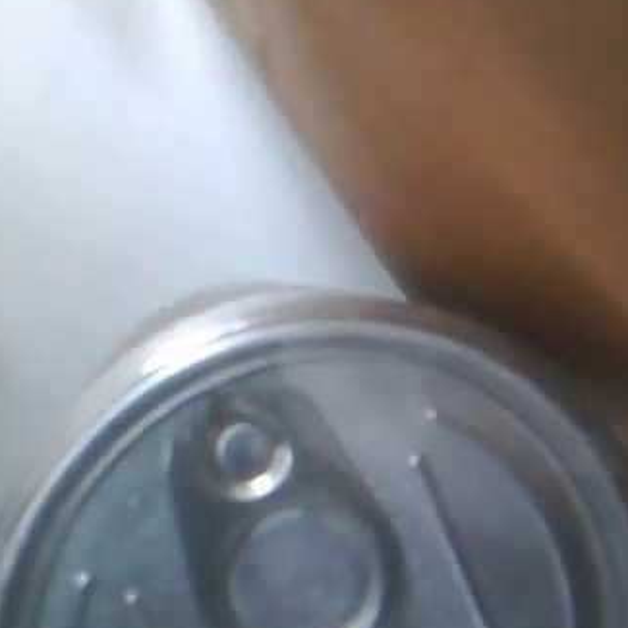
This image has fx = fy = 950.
Q: I need the distance from the fingertips to the silver pull-tab lid at column 329, row 561. A rough figure will do. Don't use digits.
A: Three centimetres
